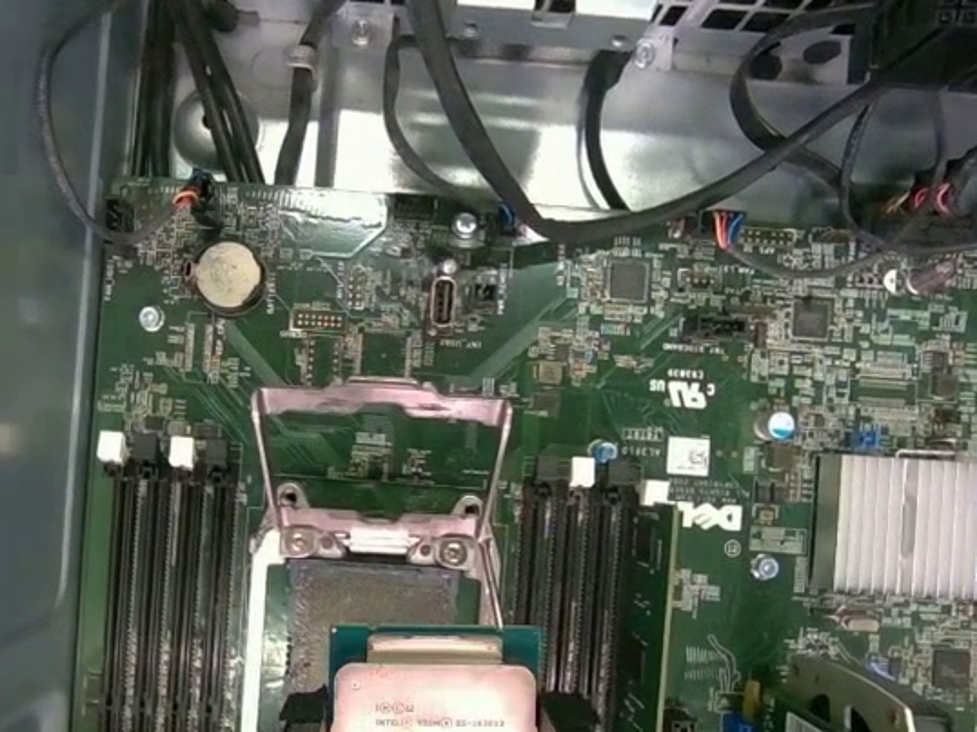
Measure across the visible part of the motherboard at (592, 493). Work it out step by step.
Physical size ≈ 26.7 cm
Opposite edges: (89, 489), (955, 497)
Size in the image = √((955 − 89)² + (497 − 489)²) = 866 px
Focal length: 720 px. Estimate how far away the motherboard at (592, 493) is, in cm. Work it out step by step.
Depth = focal length × physical size / size in the image = 720 × 26.7 / 866 = 22.2 cm
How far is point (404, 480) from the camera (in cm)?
22.4
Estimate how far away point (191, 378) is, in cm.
22.3
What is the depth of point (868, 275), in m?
0.224
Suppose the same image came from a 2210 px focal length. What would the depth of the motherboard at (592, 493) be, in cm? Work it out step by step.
Depth = focal length × physical size / size in the image = 2210 × 26.7 / 866 = 68.1 cm
